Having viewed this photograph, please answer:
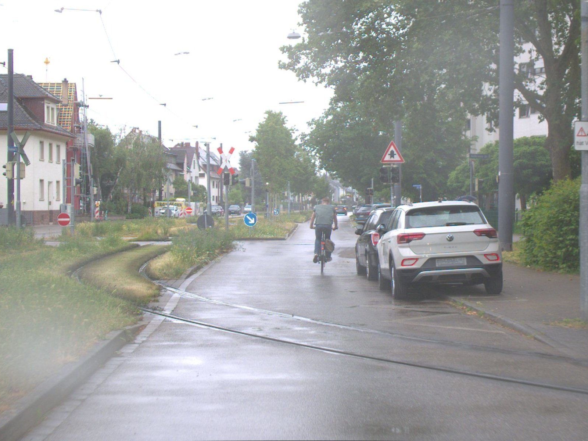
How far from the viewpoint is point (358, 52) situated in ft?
141

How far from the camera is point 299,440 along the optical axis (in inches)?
320

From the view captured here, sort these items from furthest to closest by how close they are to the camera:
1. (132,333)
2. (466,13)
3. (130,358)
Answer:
1. (466,13)
2. (132,333)
3. (130,358)

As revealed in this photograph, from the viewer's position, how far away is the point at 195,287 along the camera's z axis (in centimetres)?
2277

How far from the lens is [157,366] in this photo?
1181 cm

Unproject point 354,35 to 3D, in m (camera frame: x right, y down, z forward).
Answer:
(2.08, -6.30, 43.19)

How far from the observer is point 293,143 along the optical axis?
68.6 metres

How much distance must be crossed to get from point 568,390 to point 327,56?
3525 cm

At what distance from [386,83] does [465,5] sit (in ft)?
15.3

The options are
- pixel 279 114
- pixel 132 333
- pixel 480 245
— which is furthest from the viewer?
pixel 279 114

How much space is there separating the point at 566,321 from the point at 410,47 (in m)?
29.5

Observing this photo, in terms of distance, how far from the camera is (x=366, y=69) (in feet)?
151

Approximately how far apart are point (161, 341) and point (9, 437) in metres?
6.27

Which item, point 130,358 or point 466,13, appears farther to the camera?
point 466,13

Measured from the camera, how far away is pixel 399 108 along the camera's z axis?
43.3 metres

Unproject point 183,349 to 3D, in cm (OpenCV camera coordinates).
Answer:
(-114, 132, 1298)

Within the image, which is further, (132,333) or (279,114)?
(279,114)

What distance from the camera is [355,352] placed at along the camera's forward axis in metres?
12.7

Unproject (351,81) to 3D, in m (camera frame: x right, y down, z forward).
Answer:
(2.03, -4.88, 44.32)

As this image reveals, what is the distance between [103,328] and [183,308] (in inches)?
199

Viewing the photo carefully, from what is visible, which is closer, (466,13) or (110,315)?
(110,315)

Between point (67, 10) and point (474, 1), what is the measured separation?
1690cm

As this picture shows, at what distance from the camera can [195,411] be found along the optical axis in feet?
30.3
